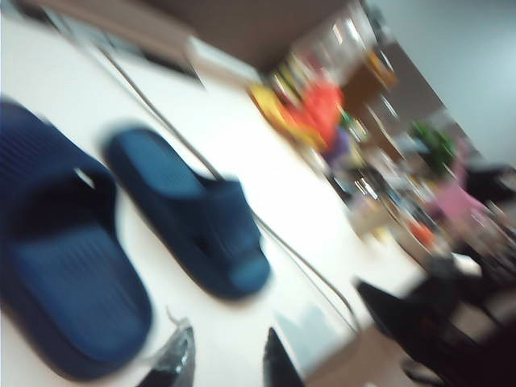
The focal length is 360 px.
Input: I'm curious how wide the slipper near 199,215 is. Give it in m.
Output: 0.108 m
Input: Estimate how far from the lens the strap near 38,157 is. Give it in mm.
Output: 281 mm
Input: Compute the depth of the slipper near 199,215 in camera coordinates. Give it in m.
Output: 0.401 m
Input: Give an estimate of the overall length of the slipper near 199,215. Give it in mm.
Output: 250 mm
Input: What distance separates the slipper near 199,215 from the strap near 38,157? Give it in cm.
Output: 16.5 cm
